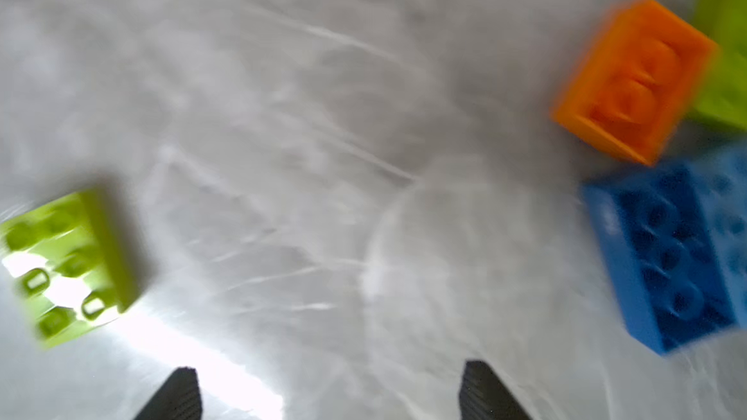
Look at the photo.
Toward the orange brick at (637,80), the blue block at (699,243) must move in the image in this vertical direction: up.
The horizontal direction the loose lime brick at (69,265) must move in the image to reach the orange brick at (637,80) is right.
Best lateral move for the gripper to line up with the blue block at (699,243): right.
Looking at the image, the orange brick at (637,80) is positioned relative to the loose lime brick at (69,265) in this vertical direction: up.
